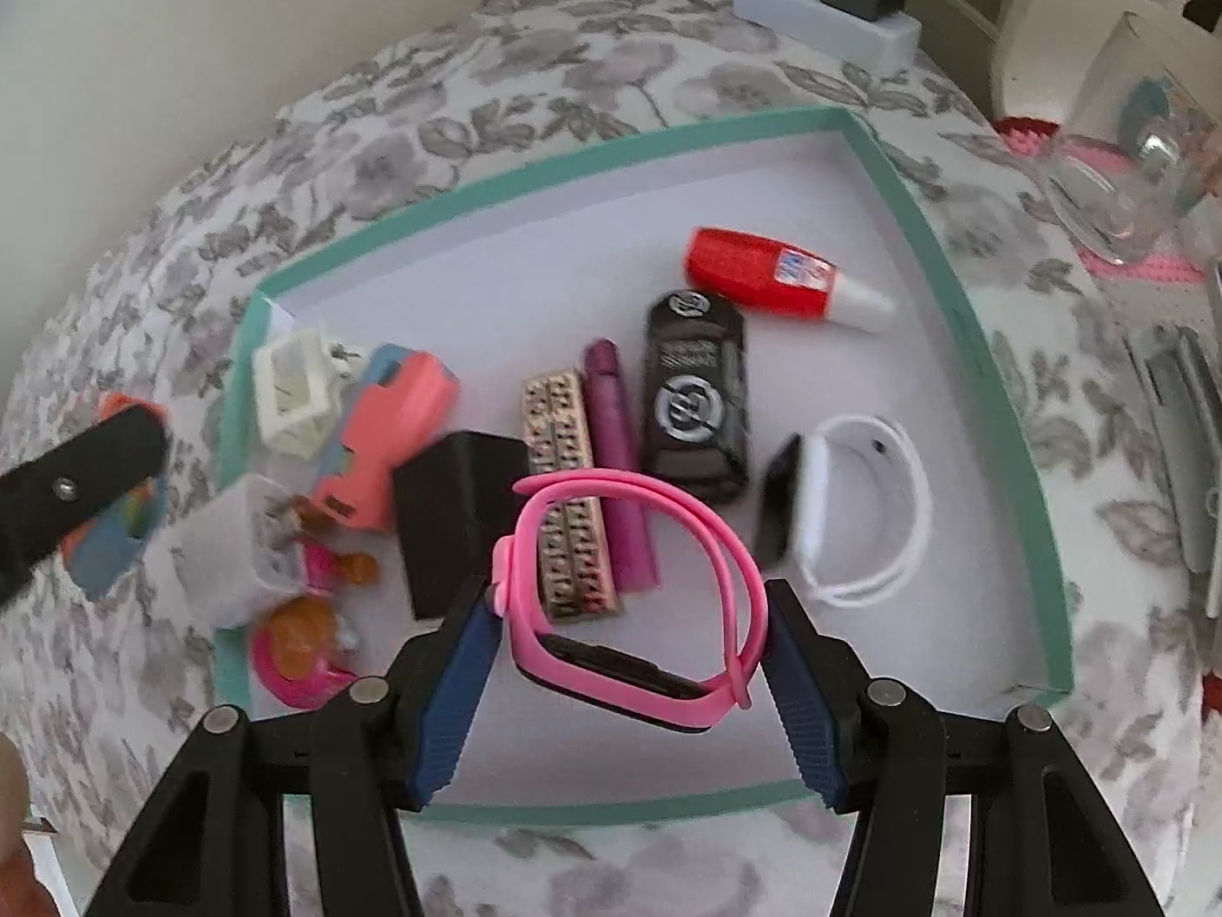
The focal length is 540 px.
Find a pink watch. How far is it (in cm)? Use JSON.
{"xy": [609, 678], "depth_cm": 10.1}
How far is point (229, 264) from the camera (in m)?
0.287
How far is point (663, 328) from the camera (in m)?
0.170
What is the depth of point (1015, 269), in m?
0.174
